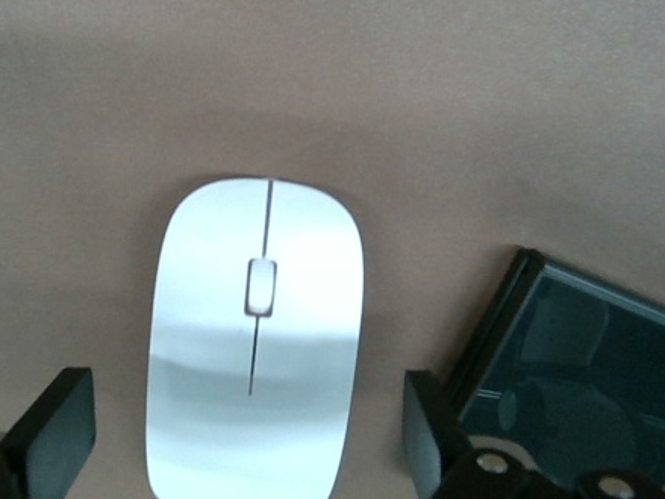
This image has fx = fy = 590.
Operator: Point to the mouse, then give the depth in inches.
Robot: x=255, y=345, 6 inches
